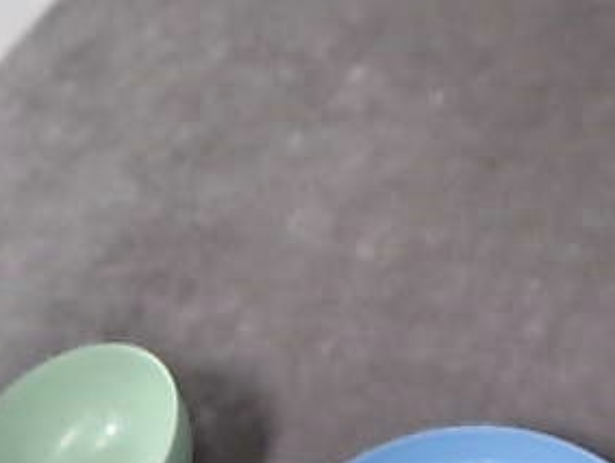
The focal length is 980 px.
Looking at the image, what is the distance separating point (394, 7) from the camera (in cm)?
76.1

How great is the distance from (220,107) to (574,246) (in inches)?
13.23

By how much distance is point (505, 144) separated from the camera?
1.968 ft

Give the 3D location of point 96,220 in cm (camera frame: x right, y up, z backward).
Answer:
(-15.4, 0.7, -72.5)

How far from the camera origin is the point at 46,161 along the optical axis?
0.816 metres

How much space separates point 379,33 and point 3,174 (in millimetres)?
331

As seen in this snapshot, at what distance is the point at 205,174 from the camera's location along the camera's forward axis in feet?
2.325

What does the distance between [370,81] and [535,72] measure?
0.123 meters

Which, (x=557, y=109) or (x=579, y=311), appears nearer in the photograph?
(x=579, y=311)

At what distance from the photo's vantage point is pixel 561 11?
26.42 inches

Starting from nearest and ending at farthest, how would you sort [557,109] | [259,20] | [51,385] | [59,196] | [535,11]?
[51,385] < [557,109] < [535,11] < [59,196] < [259,20]

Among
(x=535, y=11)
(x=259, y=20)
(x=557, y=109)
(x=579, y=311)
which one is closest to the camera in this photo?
(x=579, y=311)

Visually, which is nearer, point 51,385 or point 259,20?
point 51,385

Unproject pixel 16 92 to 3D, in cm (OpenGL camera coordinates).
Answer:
(-26.8, 12.6, -92.9)

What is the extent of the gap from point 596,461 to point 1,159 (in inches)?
24.06

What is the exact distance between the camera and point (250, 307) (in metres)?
0.589

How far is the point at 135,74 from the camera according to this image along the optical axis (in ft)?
2.814

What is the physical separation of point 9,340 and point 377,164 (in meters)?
0.274

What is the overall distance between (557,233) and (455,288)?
0.062 m

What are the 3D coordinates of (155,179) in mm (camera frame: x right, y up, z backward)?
(-112, 38, -731)

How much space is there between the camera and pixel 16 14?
1.193 meters

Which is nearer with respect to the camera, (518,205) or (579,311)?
(579,311)

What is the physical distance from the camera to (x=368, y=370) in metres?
0.516
